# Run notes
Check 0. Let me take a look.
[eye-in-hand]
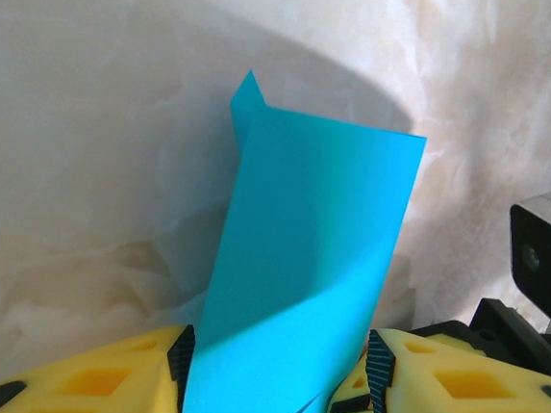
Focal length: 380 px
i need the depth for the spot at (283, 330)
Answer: 10.5 cm
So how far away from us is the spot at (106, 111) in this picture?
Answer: 7.4 cm
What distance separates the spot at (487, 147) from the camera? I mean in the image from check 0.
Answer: 18.0 cm
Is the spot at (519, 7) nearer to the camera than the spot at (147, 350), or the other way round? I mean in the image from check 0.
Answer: The spot at (147, 350)
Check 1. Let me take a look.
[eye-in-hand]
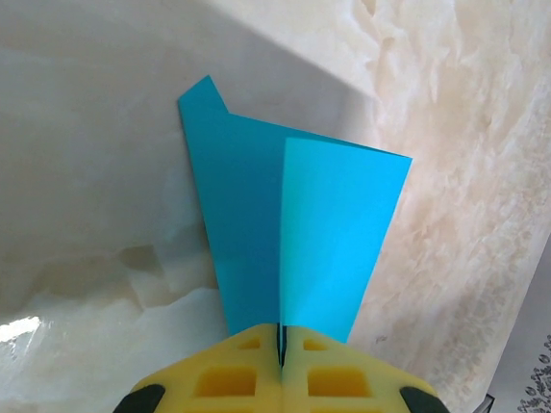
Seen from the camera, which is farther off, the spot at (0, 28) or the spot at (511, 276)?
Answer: The spot at (511, 276)
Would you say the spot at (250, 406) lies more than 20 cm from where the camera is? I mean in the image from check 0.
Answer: Nope
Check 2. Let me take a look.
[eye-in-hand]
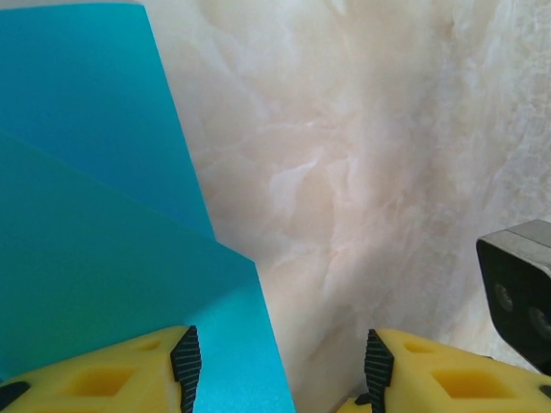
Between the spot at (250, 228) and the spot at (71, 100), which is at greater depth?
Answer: The spot at (250, 228)
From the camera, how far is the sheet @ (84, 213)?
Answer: 7.2 cm
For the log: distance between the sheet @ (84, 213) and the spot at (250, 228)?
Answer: 4.6 cm
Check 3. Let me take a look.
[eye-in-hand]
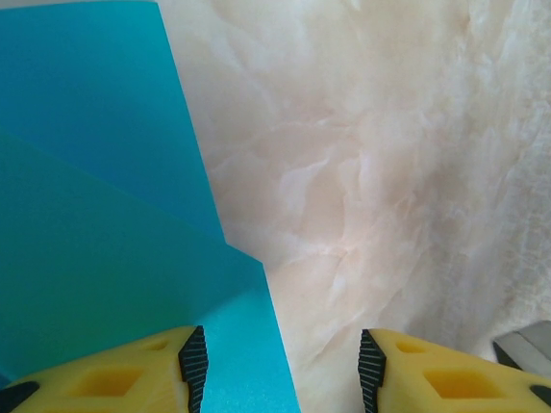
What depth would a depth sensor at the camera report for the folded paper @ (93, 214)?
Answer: 7.3 cm
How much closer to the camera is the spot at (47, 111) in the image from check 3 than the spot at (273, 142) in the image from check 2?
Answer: 4.2 cm
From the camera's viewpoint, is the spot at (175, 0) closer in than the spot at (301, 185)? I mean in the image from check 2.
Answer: Yep
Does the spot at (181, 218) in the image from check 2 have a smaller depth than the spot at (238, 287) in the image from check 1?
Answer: Yep
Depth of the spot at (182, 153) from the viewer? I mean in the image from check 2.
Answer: 8.8 cm
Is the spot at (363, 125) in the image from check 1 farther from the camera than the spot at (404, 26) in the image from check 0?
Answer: Yep
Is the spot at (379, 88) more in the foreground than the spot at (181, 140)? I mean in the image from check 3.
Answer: Nope
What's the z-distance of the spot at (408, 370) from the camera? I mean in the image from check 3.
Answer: 6.9 cm
